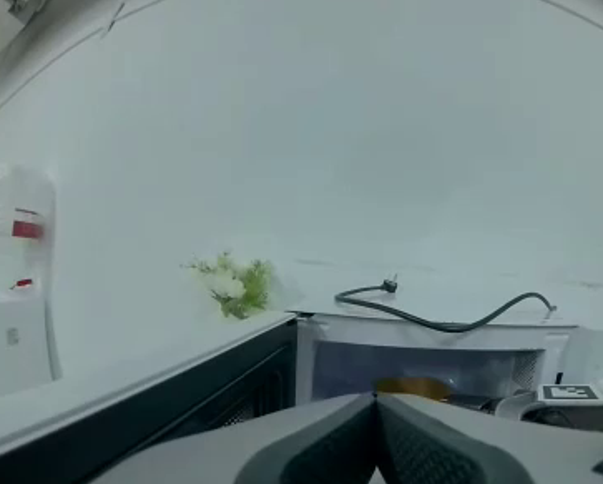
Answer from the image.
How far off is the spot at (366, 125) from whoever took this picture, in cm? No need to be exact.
62
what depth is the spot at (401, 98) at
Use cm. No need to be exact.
60
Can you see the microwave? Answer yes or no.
Yes
